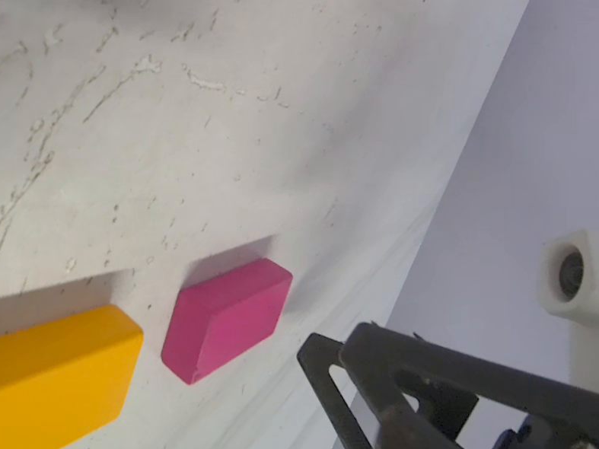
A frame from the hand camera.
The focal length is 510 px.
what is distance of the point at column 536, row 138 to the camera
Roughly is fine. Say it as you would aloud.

Fifty-five centimetres

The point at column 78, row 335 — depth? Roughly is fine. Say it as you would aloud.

Thirteen centimetres

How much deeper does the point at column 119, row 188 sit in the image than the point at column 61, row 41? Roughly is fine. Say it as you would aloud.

Four centimetres

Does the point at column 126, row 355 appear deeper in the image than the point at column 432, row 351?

Nope

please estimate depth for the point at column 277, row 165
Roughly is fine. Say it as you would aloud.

Twenty-one centimetres

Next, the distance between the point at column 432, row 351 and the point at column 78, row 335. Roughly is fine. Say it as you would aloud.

Twelve centimetres

